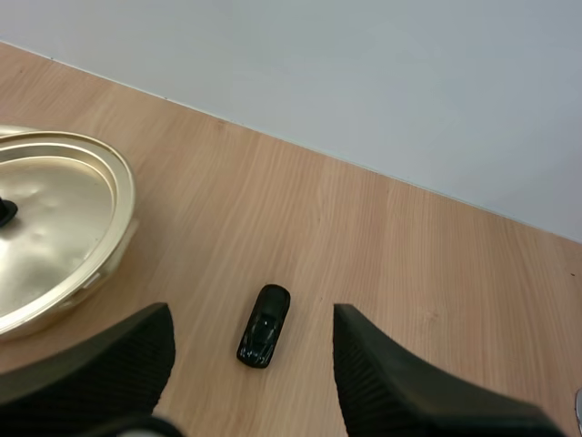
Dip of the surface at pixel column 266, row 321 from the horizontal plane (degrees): 10
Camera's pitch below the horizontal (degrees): 54
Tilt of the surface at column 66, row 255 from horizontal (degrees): 14
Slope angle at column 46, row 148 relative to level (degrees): 17
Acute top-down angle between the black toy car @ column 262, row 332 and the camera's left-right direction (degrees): 73
